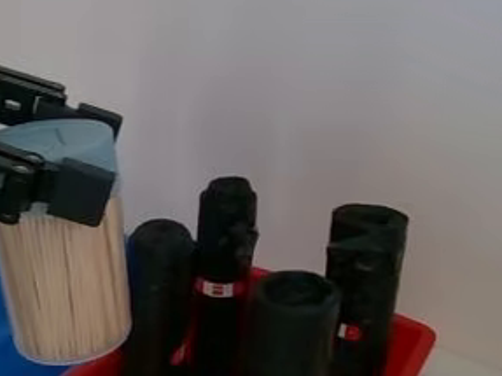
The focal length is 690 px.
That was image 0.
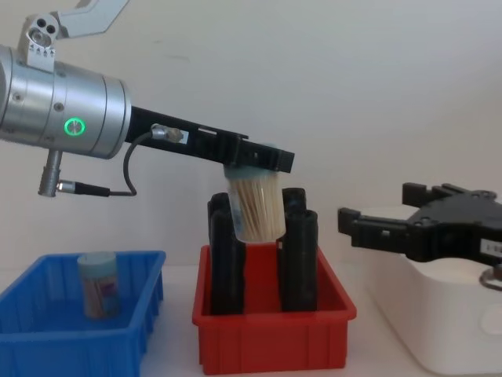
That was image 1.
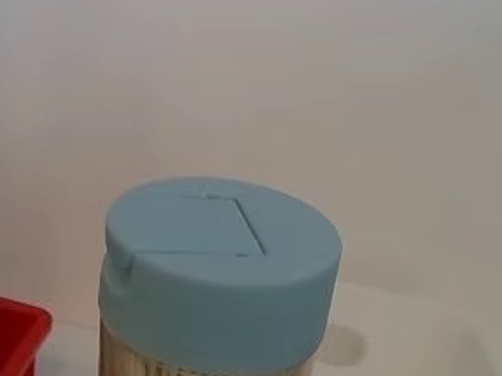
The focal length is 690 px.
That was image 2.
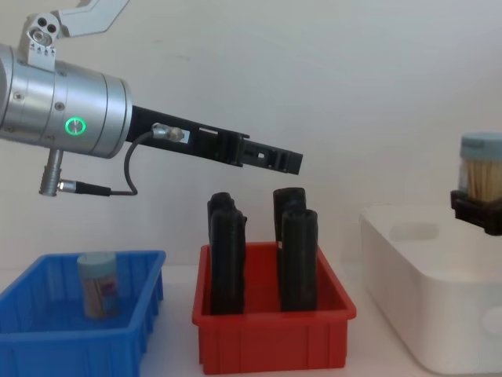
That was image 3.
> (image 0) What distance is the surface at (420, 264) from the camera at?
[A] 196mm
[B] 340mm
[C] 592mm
C
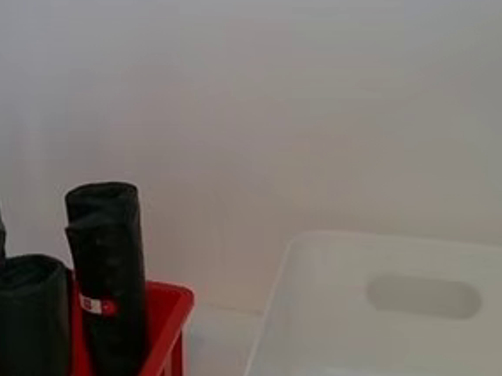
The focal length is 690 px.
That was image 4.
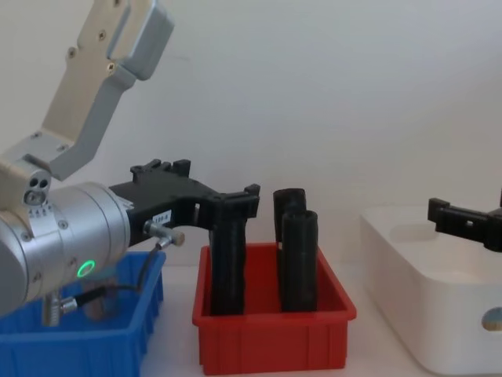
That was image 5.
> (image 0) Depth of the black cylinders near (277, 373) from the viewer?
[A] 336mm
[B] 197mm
A
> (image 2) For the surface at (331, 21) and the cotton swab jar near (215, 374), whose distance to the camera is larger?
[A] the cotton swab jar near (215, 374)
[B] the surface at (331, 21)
B
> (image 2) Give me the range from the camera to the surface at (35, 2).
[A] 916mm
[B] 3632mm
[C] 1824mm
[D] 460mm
D
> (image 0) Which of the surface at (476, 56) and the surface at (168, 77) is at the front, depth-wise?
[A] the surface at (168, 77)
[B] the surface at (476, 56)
B
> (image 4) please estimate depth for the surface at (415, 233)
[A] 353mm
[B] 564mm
B
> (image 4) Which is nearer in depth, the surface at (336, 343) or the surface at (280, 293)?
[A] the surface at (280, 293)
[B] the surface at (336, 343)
A
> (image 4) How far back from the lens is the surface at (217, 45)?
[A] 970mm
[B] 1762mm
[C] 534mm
C
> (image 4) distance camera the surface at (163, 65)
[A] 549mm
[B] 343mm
A
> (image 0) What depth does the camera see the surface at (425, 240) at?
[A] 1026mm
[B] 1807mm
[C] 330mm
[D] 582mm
D
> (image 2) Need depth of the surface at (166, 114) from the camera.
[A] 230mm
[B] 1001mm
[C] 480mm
C
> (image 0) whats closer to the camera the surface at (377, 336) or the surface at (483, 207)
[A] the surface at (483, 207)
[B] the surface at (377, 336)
B
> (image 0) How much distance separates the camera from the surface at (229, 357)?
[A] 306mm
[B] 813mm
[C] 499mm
C
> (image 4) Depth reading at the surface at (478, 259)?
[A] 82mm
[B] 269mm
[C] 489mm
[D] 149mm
C
